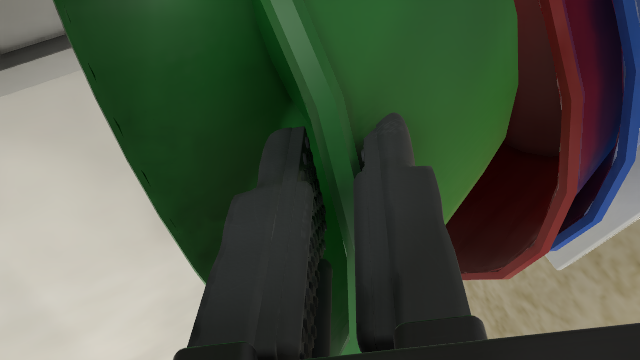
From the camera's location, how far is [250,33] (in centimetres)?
34.3

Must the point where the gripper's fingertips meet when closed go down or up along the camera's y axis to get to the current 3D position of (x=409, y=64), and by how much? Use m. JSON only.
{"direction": "up", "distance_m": 0.026}

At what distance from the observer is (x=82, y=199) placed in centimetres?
72.4

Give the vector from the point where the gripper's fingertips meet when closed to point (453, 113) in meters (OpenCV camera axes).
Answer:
(0.033, -0.016, 0.016)

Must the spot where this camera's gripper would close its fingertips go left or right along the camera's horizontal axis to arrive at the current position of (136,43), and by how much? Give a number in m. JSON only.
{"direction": "left", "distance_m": 0.111}

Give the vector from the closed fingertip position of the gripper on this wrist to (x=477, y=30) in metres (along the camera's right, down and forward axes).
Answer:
(0.041, -0.041, 0.020)

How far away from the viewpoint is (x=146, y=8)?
320 mm

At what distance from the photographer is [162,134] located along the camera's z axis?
341mm

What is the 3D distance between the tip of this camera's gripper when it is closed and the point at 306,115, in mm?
195

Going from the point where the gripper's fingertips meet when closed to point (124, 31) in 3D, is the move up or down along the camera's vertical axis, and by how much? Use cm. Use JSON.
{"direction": "up", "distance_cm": 8.0}

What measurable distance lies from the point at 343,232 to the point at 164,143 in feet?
0.754

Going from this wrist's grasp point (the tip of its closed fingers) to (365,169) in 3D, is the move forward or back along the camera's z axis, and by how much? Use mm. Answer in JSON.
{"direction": "back", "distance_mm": 31}

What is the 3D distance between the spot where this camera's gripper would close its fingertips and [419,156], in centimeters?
2.2

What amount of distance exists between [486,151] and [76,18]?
0.761 feet

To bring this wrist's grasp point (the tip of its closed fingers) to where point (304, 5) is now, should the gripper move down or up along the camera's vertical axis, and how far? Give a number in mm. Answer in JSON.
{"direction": "up", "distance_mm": 32}

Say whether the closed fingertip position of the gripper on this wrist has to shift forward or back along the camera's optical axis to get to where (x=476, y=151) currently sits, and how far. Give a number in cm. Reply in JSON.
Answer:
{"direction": "forward", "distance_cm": 4.1}

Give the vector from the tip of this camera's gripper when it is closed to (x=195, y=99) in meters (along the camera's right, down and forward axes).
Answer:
(-0.081, -0.045, 0.190)

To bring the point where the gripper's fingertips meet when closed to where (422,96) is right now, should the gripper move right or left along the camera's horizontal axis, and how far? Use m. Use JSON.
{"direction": "right", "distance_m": 0.021}

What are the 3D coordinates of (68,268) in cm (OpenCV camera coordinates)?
(-37.5, 13.2, 85.5)

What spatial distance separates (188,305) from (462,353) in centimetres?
132.0
